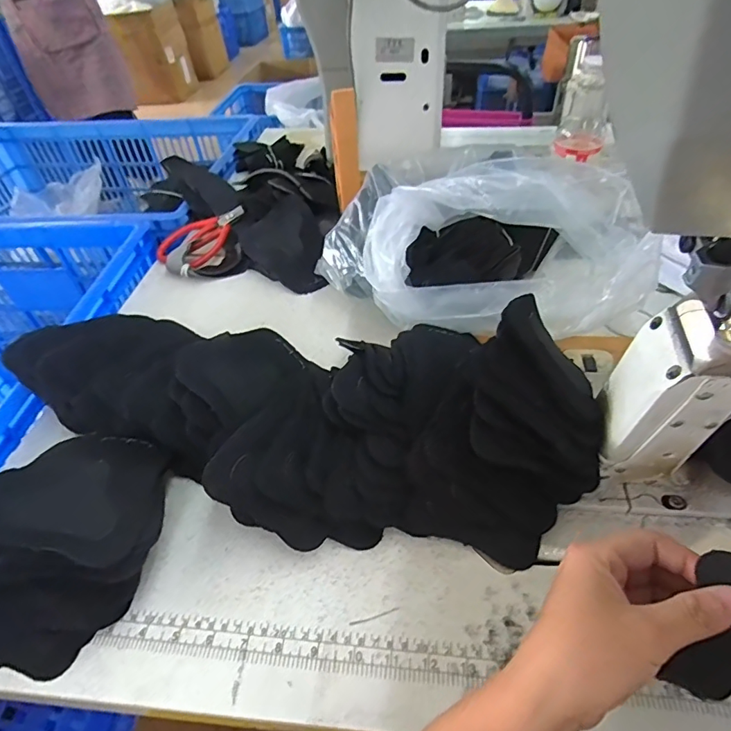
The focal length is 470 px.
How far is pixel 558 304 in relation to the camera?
497 mm

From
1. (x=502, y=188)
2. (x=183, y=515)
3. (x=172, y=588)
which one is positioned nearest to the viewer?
(x=172, y=588)

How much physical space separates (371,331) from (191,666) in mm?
369

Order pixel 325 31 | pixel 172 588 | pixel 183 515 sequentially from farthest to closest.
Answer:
pixel 325 31 → pixel 183 515 → pixel 172 588

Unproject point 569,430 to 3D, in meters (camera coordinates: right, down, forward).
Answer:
(0.151, 0.048, 0.346)

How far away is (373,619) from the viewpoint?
34.0 centimetres

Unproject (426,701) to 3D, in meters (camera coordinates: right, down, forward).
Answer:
(0.040, 0.219, 0.302)

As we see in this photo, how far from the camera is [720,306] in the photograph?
0.816 ft

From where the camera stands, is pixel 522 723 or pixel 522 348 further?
pixel 522 348

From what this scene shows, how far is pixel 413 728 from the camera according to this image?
0.958 feet

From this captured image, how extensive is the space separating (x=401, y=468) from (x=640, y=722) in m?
0.21

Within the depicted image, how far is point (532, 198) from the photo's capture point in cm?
48.8

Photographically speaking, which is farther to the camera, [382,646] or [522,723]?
[382,646]

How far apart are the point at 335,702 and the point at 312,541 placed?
4.14 inches

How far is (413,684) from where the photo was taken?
1.013ft

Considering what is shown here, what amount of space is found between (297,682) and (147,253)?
66.4cm

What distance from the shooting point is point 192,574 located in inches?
14.65

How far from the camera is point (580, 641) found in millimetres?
215

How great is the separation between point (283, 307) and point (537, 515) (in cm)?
39.5

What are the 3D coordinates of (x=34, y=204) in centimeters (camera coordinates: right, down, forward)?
(-84.0, -41.0, 121.6)

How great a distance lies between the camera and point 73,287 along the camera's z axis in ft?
2.75

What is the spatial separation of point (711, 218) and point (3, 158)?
150.6 centimetres

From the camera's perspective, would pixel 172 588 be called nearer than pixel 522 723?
No
